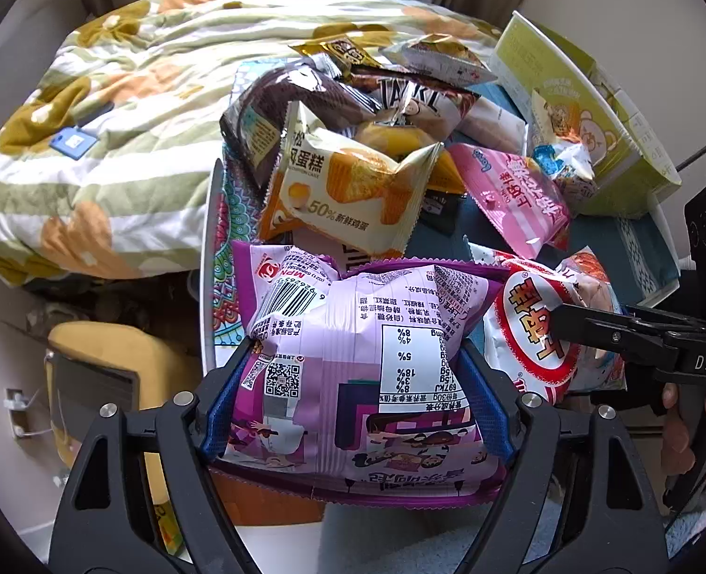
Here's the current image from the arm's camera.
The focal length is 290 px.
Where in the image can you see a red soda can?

red soda can not visible

Estimate depth: the point at (467, 394). In centimetres, please.

around 9.1 centimetres

